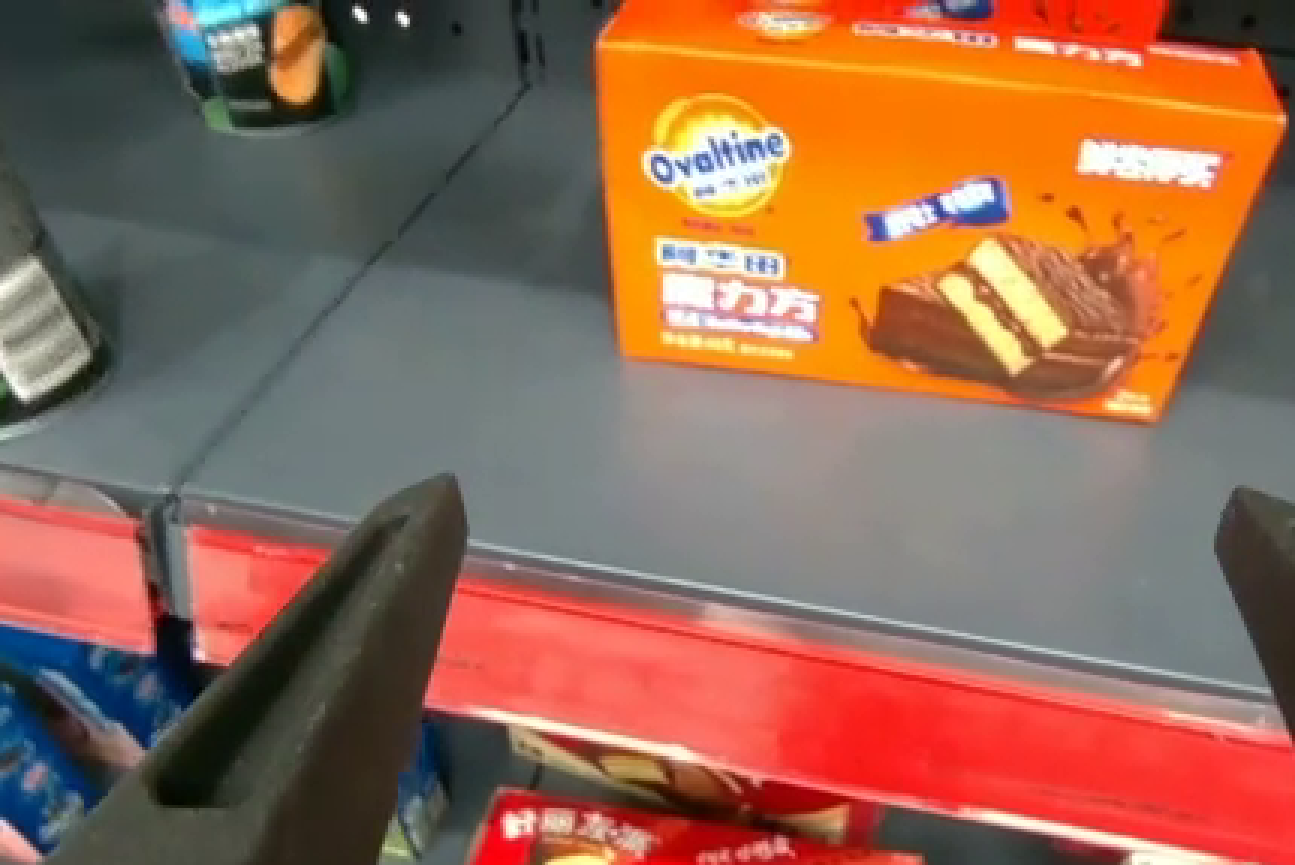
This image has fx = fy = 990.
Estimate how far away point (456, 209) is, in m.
0.377
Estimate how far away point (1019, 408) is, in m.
0.316
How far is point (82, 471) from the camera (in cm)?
27.7
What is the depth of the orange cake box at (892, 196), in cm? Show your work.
Real size ≈ 17.4 cm
Endpoints: (603, 160), (1236, 239)
Size in pixels = √((1236 - 603)² + (239 - 160)²) = 638 px
Distance = focal length × real size / size in pixels = 990 × 17.4 / 638 = 27.0 cm
